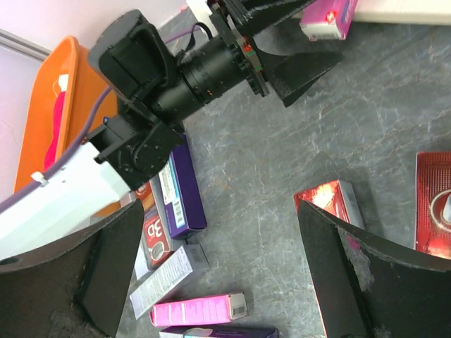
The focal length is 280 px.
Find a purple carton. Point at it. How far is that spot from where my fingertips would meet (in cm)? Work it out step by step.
Where the fingertips would meet: at (220, 208), depth ≈ 14.9 cm
Purple carton: at (174, 186), depth ≈ 45.3 cm
Forward = object depth − fingertip depth = 45.3 − 14.9 = 30.4 cm
Right of the fingertips ≈ -8.0 cm
Down from the fingertips ≈ 0.8 cm
Distance = √(forward² + right² + down²) = √(30.4² + (-8.0)² + 0.8²) = 31.4 cm
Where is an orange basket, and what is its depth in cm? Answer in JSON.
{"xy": [41, 124], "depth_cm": 69.5}
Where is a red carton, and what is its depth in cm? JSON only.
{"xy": [334, 196], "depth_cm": 27.7}
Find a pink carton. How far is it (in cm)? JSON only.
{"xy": [221, 309], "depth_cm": 35.1}
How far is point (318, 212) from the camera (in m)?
0.121
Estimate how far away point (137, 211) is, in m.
0.138
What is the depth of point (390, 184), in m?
0.284
